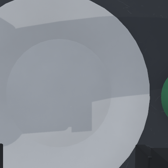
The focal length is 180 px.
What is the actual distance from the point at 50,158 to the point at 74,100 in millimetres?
79

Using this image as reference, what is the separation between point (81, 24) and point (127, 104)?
0.423 ft

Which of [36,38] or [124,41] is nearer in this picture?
[36,38]

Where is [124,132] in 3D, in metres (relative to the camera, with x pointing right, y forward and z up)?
(0.057, 0.259, -0.068)

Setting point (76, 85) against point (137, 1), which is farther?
point (137, 1)

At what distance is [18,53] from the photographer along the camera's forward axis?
21.9 cm

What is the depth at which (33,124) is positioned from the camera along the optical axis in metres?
0.23

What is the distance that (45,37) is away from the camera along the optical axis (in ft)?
0.76

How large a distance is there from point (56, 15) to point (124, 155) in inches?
8.11

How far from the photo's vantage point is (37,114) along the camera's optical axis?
227 millimetres

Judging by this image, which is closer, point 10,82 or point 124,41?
point 10,82

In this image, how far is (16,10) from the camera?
20.7cm

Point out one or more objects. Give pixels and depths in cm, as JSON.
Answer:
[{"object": "plate", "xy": [54, 85], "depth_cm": 23.6}]

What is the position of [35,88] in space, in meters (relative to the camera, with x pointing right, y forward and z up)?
(-0.061, 0.227, -0.006)

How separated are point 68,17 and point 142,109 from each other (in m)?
0.16

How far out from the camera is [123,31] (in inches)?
10.09

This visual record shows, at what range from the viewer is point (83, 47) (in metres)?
0.25

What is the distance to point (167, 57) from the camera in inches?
12.18
